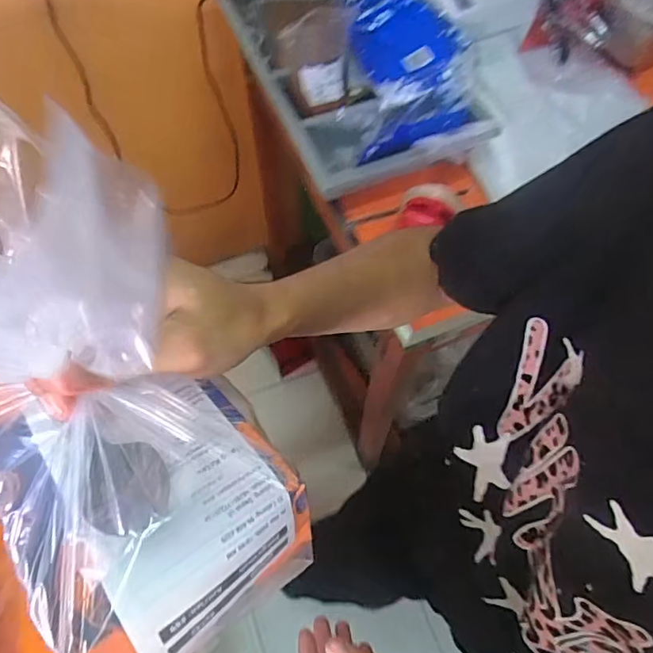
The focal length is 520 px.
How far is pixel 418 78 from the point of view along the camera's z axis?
2.503ft

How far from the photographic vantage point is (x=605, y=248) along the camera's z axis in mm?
368

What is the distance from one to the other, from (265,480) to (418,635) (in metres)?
1.313

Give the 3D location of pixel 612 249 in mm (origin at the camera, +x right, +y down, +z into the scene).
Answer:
(196, -54, 367)

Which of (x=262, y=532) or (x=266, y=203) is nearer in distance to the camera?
(x=262, y=532)

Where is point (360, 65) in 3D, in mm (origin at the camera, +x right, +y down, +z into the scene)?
(50, -394, 775)

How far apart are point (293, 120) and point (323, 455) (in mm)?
1012

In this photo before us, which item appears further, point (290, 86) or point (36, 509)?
point (290, 86)

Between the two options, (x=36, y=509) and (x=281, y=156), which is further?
(x=281, y=156)

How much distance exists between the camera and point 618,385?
0.384 m

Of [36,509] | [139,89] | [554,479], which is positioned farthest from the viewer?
[139,89]

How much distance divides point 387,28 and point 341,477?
114.4 centimetres

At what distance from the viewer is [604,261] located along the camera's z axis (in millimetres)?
372

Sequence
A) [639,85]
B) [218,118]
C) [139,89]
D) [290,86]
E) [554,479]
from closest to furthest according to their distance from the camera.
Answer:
[554,479], [290,86], [639,85], [139,89], [218,118]

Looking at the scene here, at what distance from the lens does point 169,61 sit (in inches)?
43.22

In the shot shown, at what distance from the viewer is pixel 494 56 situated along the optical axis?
853 mm

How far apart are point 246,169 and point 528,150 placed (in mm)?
892

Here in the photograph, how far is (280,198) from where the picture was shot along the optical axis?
1658 mm

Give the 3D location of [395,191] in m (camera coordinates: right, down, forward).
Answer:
(0.105, -0.207, 0.796)

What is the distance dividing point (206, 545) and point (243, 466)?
36 millimetres

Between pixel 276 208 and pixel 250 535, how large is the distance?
60.88 inches

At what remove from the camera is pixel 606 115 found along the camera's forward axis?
0.838 metres

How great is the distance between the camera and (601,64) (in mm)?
912
